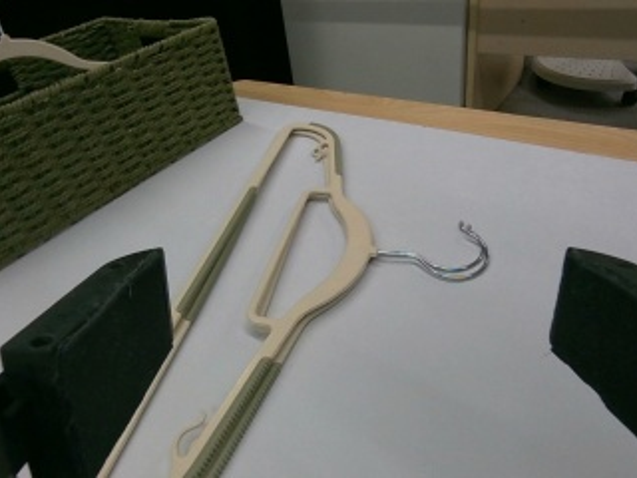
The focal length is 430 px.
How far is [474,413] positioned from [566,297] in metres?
0.152

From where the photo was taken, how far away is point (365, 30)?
5.051ft

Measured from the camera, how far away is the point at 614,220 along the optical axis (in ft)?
1.008

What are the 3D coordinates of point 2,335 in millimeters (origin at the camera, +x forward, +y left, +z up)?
(321, 234, -72)

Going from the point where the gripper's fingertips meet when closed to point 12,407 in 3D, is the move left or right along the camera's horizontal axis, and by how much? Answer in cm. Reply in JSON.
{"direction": "left", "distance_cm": 5.2}

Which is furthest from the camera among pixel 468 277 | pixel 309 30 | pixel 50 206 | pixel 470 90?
pixel 309 30

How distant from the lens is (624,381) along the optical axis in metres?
0.078

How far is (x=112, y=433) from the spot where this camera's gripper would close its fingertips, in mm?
65

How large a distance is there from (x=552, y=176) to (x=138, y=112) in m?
0.396

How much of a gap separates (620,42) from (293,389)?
1.399m

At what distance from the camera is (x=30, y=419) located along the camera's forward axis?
0.061 m

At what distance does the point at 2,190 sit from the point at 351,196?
0.299 m

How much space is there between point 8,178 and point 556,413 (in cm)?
43.6

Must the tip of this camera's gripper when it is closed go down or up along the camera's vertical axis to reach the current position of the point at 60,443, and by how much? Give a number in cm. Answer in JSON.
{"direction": "down", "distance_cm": 2.3}

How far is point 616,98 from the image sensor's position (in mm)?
1657

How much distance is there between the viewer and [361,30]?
154.5 centimetres

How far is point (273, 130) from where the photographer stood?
0.517m

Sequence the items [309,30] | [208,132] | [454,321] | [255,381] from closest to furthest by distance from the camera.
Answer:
[255,381], [454,321], [208,132], [309,30]

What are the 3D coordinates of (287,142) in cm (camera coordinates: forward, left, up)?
(48.6, 3.4, 10.8)

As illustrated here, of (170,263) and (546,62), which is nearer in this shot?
(170,263)

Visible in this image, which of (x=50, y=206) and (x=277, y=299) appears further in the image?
(x=50, y=206)

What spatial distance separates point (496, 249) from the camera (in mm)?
305

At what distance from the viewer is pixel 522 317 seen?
10.16 inches

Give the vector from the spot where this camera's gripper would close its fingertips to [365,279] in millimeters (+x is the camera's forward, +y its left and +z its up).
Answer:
(192, -23, -22)

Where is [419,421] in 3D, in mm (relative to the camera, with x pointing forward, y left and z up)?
(221, -52, -93)

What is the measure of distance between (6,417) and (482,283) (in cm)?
27.1

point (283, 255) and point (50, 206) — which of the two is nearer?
point (283, 255)
